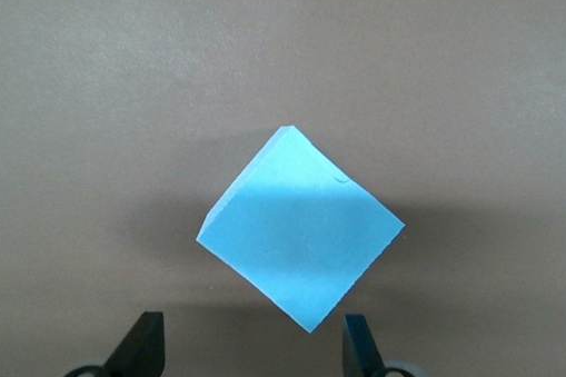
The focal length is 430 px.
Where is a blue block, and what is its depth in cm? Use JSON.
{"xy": [293, 225], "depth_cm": 17.2}
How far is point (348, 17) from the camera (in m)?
0.22
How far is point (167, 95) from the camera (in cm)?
21.8
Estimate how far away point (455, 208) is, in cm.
23.7
